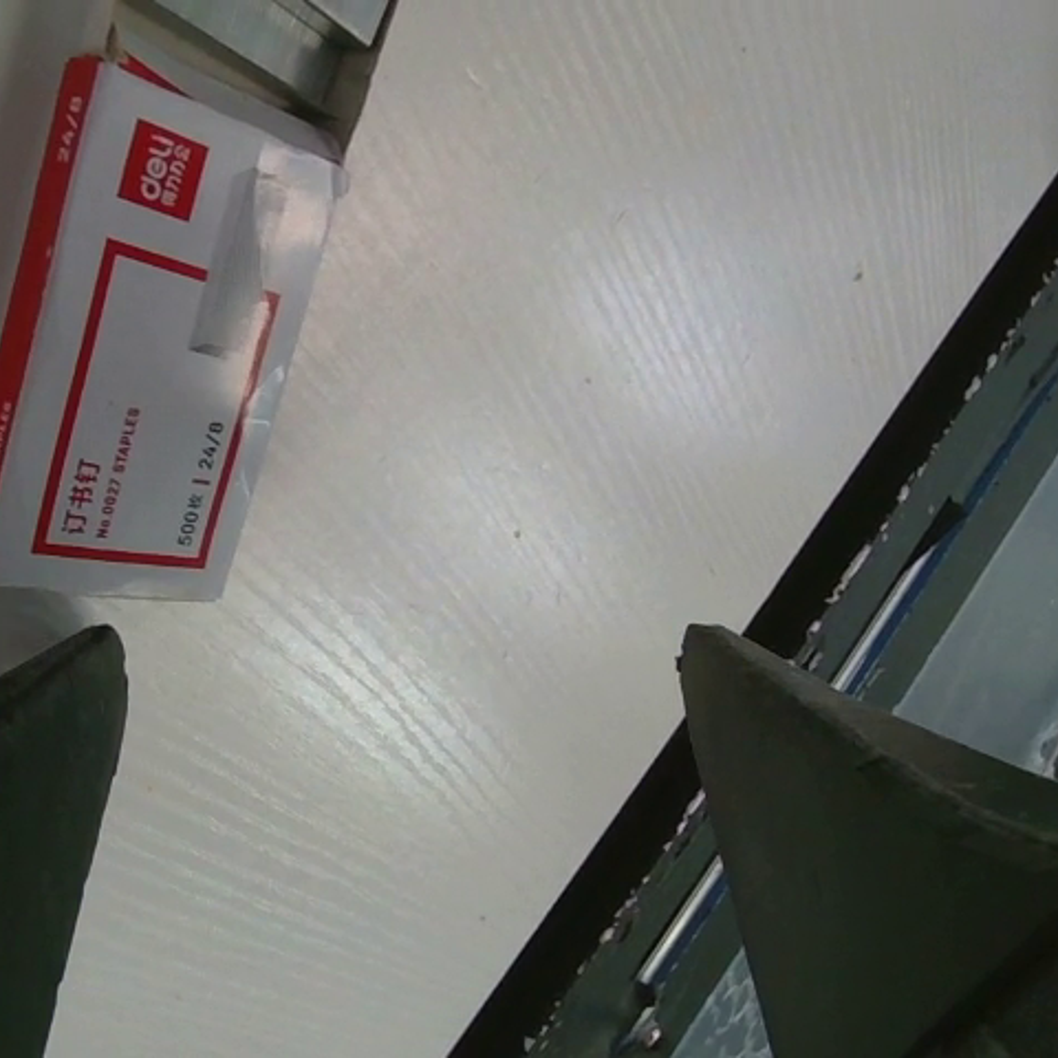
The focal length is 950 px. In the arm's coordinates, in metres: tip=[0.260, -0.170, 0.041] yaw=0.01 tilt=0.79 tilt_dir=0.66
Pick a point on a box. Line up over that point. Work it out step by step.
Box: pixel (184, 199)
Spot straight below the gripper: (284, 570)
Error right in the picture ≈ -0.018 m
Error up in the picture ≈ 0.066 m
Picture right, in the arm's axes = (cos(yaw), sin(yaw)) = (cos(0.01), sin(0.01)) = (1.000, 0.010)
Picture up, in the arm's axes = (-sin(yaw), cos(yaw)) = (-0.010, 1.000)
Move = error right × picture right + error up × picture up = -0.018 × (1.000, 0.010) + 0.066 × (-0.010, 1.000) = (-0.019, 0.066) m
New position = tip + move = (0.260, -0.170) + (-0.019, 0.066) = (0.241, -0.104) m
Length of the move = √((-0.019)² + 0.066²) = 0.069 m
Lined up already (within 0.02 m)? 0.069 ≥ 0.02, so no
